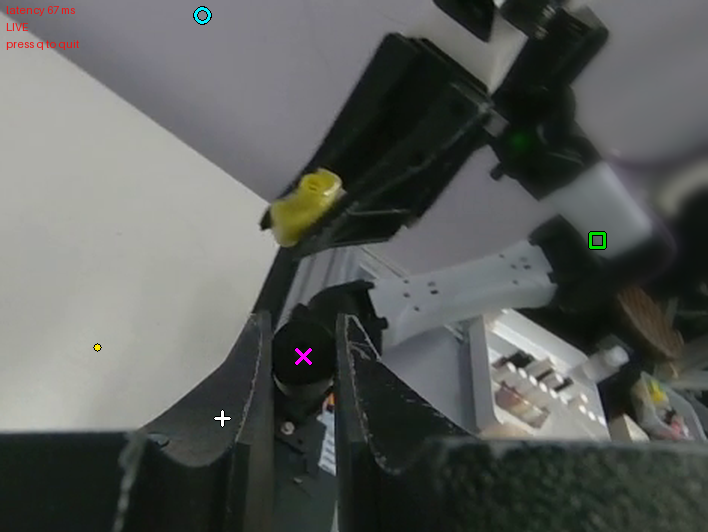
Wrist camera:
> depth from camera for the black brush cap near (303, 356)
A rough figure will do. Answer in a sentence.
The distance between the lens and the black brush cap near (303, 356) is 13 cm.
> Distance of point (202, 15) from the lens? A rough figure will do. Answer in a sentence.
Point (202, 15) lies at roughly 78 cm from the camera.
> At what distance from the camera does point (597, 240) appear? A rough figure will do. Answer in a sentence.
Point (597, 240) is at a depth of 57 cm.
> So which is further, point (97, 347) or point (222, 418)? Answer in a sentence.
Depth comparison of point (97, 347) and point (222, 418): the farther is point (97, 347).
